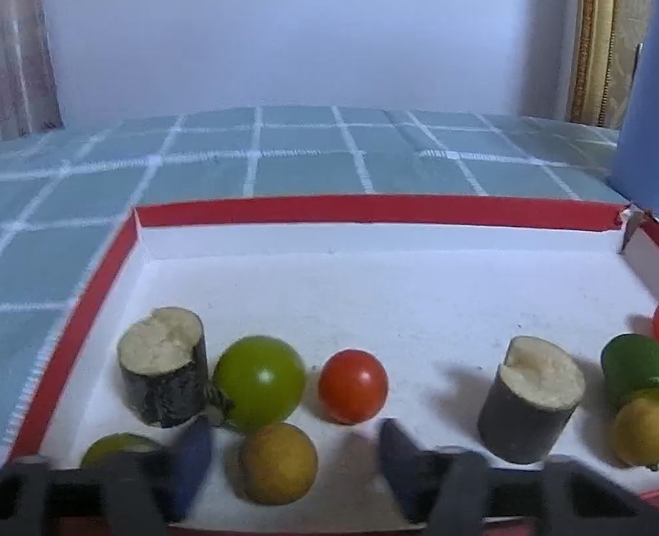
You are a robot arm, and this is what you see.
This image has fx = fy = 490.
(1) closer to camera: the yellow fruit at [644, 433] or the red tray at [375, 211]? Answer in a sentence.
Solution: Of the yellow fruit at [644, 433] and the red tray at [375, 211], the lower depth value goes to the yellow fruit.
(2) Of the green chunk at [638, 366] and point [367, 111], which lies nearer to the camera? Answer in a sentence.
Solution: Of the two, the green chunk at [638, 366] and point [367, 111], the one nearest the camera is the green chunk at [638, 366].
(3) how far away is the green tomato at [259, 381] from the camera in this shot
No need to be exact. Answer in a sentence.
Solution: In camera coordinates, the green tomato at [259, 381] has a depth of 6 in.
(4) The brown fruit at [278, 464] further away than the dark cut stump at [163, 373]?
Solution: no
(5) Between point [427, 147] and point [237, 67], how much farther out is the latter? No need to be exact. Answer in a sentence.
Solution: The depth offset of point [237, 67] relative to point [427, 147] is 22 in.
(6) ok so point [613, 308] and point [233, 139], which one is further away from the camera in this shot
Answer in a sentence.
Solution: Comparing point [613, 308] with point [233, 139], the object at greater depth is point [233, 139].
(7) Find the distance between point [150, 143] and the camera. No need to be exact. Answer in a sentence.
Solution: In camera coordinates, point [150, 143] has a depth of 18 in.
